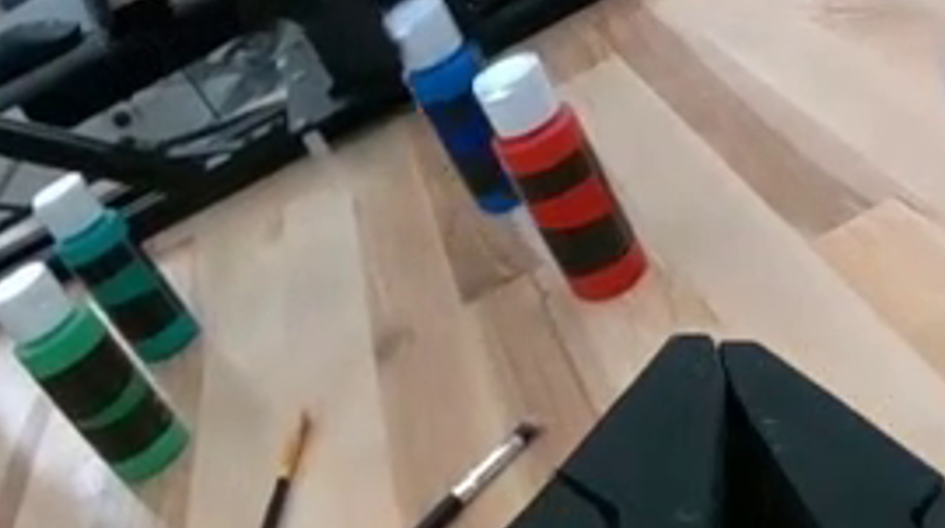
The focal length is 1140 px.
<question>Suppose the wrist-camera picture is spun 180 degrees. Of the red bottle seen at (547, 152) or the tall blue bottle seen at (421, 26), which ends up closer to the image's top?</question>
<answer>the red bottle</answer>
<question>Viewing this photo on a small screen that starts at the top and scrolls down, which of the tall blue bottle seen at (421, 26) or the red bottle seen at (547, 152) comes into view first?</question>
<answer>the tall blue bottle</answer>
